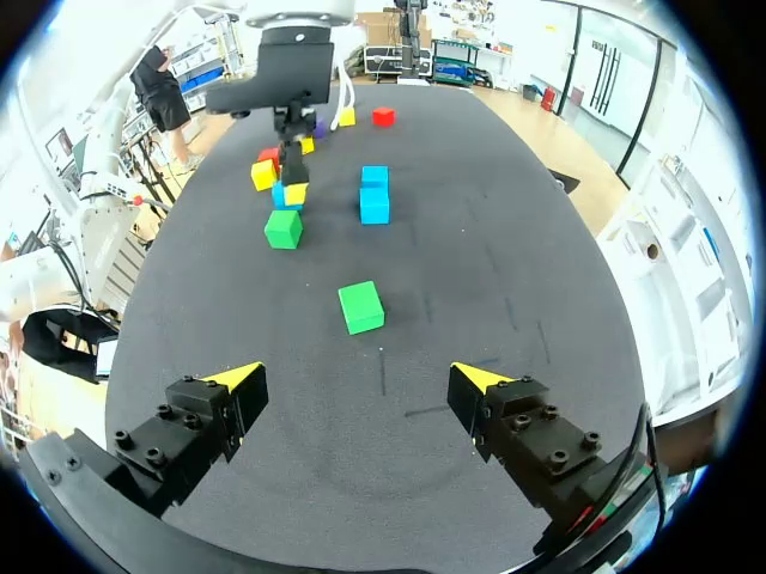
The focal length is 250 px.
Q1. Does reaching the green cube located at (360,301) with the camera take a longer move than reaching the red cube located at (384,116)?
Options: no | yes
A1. no

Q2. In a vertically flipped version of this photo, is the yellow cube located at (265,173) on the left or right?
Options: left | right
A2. left

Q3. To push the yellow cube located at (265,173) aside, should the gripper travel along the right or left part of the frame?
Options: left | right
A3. left

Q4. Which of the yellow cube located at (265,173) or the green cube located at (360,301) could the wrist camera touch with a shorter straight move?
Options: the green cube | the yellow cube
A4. the green cube

